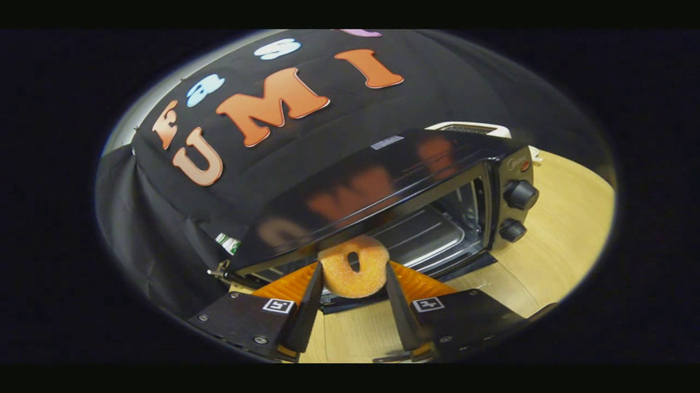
How far away does the surface at (227,224) sit from the point where this was shot? Answer in meters.
Answer:
I'd estimate 0.899 m.
Depth check: which is nearer the camera, the surface at (247,296) or the surface at (414,98)?
Answer:
Looks like the surface at (247,296).
What's the z-distance of the surface at (237,111) from the camera? Answer in meters.
Answer:
That's 0.594 m.
Of the surface at (322,126) and the surface at (469,186), which lies nearer to the camera?
Answer:
Should be the surface at (469,186).
In this picture, how far from the camera is the surface at (287,114)? Answer in meters.
Answer:
Its depth is about 0.650 m.
Find the distance between the surface at (414,98) and the surface at (287,114). Answer in meters.
Answer:
approx 0.583 m
